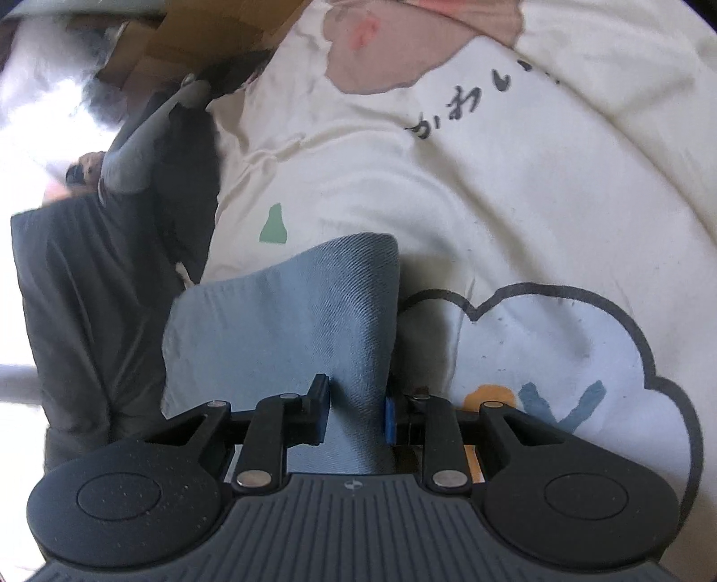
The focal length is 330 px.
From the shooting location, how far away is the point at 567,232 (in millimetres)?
89

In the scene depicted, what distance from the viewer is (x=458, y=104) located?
12.2 centimetres

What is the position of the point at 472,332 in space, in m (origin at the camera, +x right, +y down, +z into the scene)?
(0.043, 0.009, 0.120)

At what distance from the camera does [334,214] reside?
0.672ft

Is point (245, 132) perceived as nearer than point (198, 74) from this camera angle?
Yes

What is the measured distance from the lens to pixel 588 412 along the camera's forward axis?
3.19 inches

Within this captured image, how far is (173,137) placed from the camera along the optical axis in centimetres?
39.1

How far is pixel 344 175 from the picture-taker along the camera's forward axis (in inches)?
7.74

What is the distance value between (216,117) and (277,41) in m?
0.194

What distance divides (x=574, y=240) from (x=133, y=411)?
70.5cm

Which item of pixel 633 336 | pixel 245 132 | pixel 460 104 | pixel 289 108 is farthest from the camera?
pixel 245 132

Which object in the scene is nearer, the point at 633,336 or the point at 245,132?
the point at 633,336

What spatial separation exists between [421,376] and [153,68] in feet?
2.438

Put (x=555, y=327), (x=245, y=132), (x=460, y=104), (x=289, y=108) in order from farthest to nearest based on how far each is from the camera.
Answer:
(x=245, y=132) → (x=289, y=108) → (x=460, y=104) → (x=555, y=327)

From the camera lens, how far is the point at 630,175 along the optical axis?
0.226 feet

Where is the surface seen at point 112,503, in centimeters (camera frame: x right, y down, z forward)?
(-4.4, 3.6, 4.0)

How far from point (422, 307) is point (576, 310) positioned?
66 mm

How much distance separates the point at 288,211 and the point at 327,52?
0.153 meters

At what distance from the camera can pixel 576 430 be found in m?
0.082

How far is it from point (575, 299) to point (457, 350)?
0.165 feet

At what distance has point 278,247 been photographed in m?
0.269

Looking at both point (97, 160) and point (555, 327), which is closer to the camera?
point (555, 327)

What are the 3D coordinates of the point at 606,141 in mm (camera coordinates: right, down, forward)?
(77, -52, 73)
